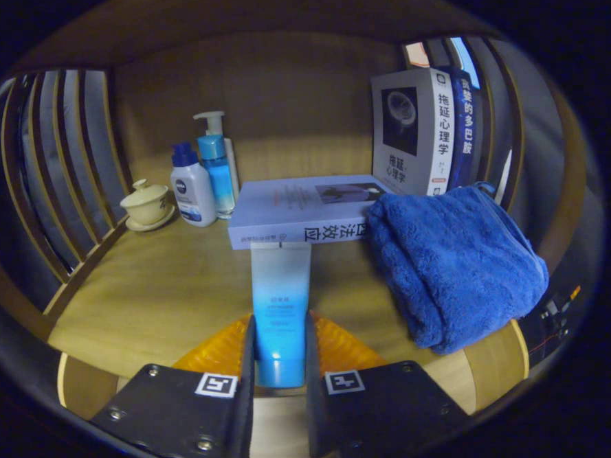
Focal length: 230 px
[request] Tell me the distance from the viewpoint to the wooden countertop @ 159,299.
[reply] ~0.181m.
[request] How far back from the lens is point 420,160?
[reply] ~0.248m.
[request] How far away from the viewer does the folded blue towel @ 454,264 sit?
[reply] ~0.139m.
